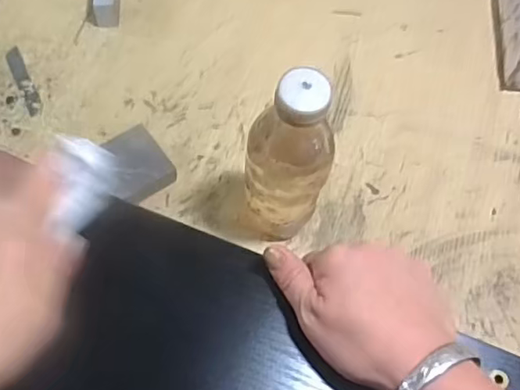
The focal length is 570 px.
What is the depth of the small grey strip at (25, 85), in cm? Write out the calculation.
Edge pixels: (9, 49), (38, 114)
Actual span ≈ 8.0 cm
Apparent span = √((38 - 9)² + (114 - 49)²) = 71 px
Distance = focal length × actual span / apparent span = 570 × 8.0 / 71 = 64.2 cm
